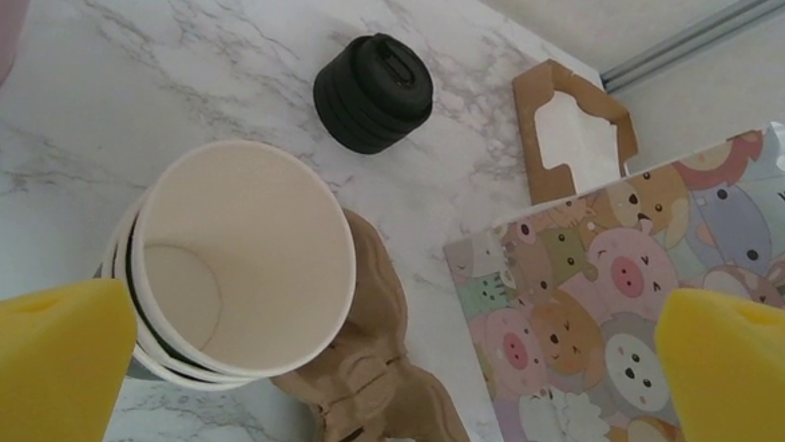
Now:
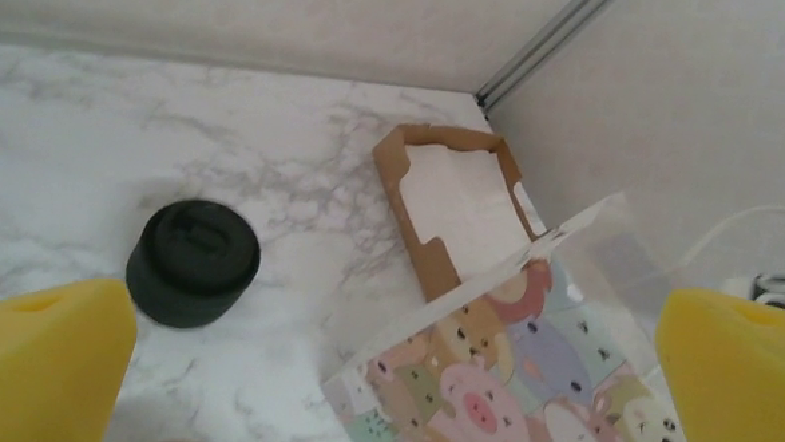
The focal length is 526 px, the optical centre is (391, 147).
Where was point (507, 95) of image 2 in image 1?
[626, 87]
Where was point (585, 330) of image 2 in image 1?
[784, 199]
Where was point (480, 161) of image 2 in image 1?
[601, 127]
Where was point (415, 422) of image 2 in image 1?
[544, 284]
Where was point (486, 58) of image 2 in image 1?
[625, 40]
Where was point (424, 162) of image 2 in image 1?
[557, 106]
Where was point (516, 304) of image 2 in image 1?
[711, 172]
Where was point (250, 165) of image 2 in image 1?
[417, 46]
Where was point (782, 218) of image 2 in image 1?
out of view
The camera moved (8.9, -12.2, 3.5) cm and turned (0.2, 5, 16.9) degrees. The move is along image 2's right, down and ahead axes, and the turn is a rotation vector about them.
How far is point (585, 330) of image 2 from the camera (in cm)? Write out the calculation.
Same point in image 1: (784, 199)
Lens distortion: small
Without the rotation = (784, 199) rotated by (-0.2, -5, -16.9) degrees = (716, 94)
Shift in y = 94 - 330 = -236 px
Pixels from centre = 94 - 147 = -53 px
Depth = (focal length * move down - pixels from centre * move ahead) / shift = (526 * (-12.2) - (-53) * 3.5) / (-236) = (-6417.2 - (-185.5)) / (-236) = -6231.7 / (-236) = 26.4 cm
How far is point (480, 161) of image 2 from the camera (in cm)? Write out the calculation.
Same point in image 1: (601, 127)
Lens distortion: small
Without the rotation = (601, 127) rotated by (-0.2, -5, -16.9) degrees = (536, 78)
Shift in y = 78 - 161 = -83 px
Pixels from centre = 78 - 147 = -69 px
Depth = (focal length * move down - pixels from centre * move ahead) / shift = (526 * (-12.2) - (-69) * 3.5) / (-83) = (-6417.2 - (-241.5)) / (-83) = -6175.7 / (-83) = 74.4 cm
